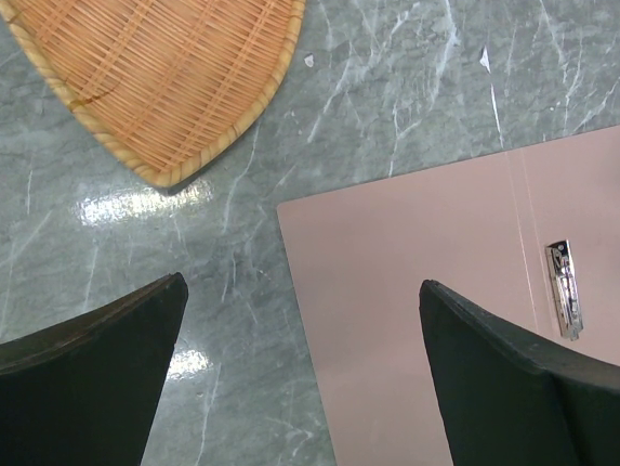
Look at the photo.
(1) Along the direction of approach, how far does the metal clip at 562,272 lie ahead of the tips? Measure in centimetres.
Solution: ~17.3 centimetres.
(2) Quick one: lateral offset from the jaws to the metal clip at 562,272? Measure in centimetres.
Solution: Right: 25.9 centimetres.
